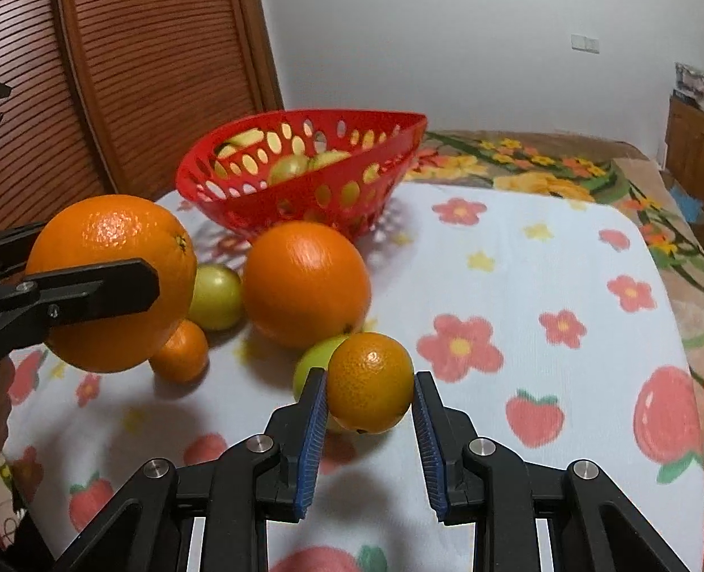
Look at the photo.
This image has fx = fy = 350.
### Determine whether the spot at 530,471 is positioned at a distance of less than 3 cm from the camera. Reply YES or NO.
NO

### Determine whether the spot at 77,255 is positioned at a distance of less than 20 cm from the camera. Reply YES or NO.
YES

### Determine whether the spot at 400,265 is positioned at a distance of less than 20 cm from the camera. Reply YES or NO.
NO

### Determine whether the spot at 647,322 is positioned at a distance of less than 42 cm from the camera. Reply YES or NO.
YES

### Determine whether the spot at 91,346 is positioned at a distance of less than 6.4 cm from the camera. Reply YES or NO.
NO

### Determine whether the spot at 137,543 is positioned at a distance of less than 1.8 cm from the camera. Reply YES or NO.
NO

